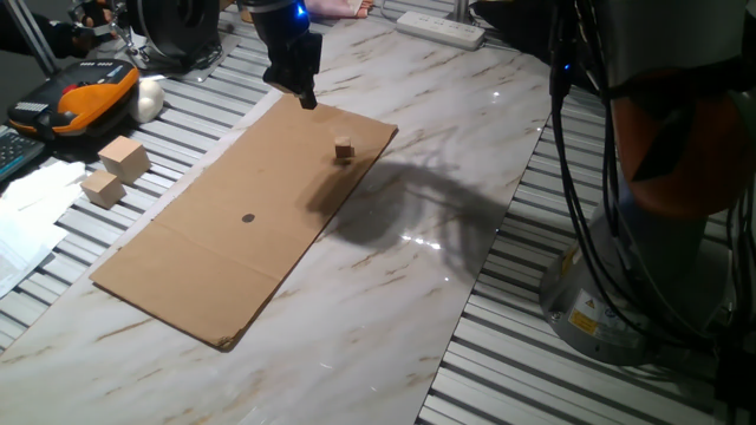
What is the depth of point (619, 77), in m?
0.50
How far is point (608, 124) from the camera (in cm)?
53.1
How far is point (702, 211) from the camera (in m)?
0.50
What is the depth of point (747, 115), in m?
0.47
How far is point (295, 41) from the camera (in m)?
0.77
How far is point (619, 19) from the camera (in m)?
0.48
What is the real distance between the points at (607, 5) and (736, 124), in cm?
15.2
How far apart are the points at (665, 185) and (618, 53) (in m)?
0.13
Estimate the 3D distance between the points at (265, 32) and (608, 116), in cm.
44.9
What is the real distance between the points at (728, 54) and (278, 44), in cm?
51.9
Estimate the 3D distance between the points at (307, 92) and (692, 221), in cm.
53.9
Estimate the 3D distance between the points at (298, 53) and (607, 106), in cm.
42.7
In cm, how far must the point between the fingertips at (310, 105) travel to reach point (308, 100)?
2.3
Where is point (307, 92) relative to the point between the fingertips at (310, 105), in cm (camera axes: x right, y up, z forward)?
0.0, 1.4, -3.0
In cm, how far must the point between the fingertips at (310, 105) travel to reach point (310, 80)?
4.4
